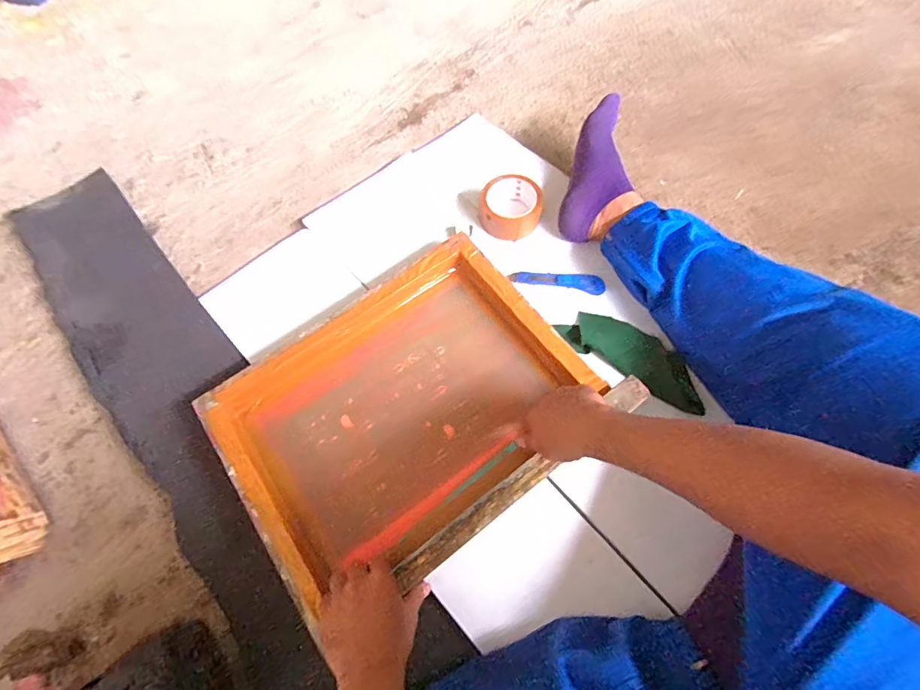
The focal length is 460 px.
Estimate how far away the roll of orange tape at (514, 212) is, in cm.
76.2
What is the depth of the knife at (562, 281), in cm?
72.9
